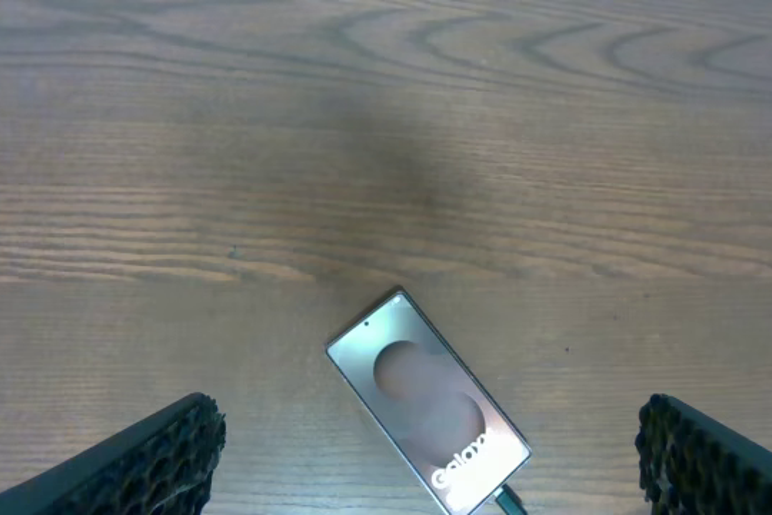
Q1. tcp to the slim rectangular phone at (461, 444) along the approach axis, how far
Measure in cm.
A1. Still 18.0 cm.

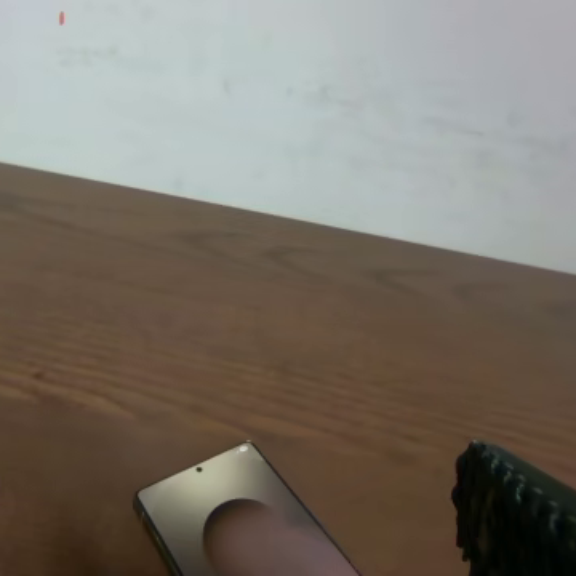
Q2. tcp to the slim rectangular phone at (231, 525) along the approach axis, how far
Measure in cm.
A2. Still 10.9 cm.

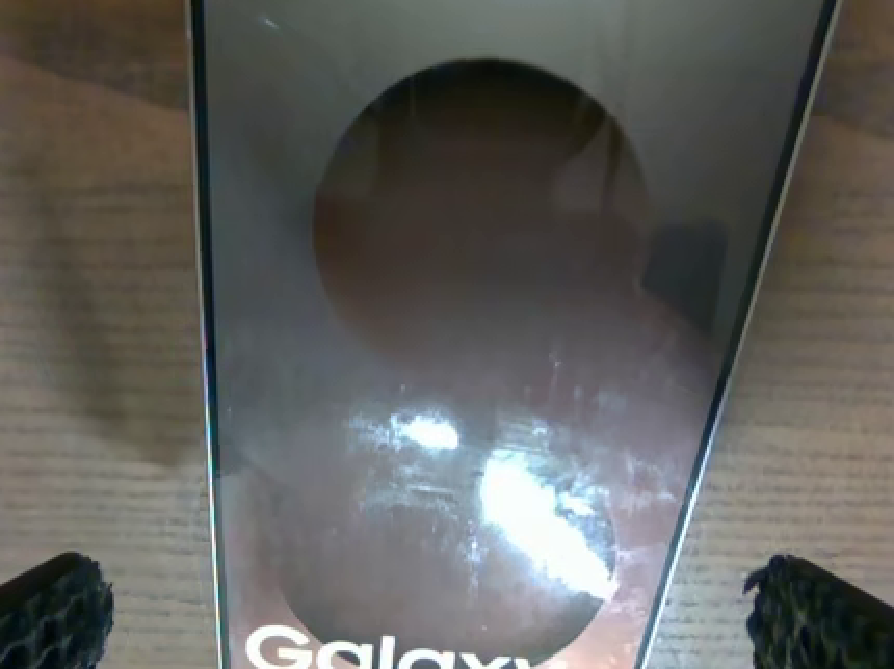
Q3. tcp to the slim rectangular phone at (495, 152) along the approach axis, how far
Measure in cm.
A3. Still 1.7 cm.

